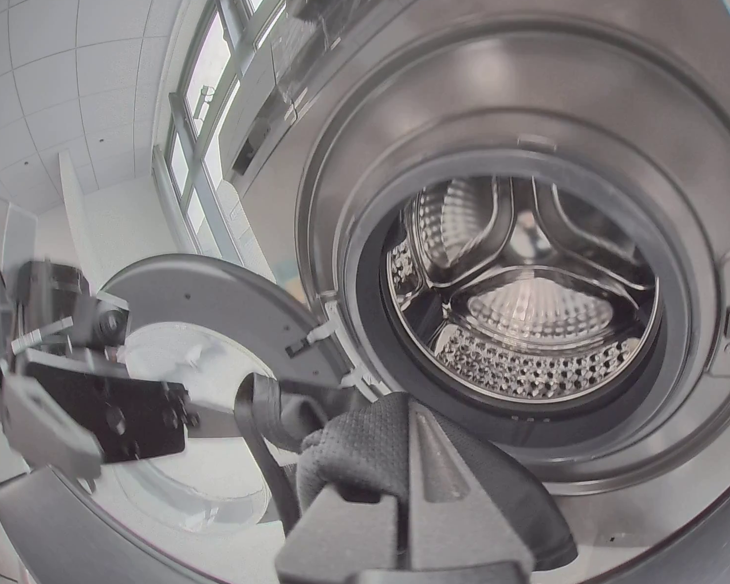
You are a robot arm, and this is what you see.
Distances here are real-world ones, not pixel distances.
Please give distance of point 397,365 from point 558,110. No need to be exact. ~0.3 meters
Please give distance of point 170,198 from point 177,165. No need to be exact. ~0.4 meters
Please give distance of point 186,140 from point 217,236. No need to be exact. ~1.0 meters
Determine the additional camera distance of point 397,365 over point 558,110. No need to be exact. ~0.2 meters
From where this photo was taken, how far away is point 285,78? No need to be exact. ~0.2 meters
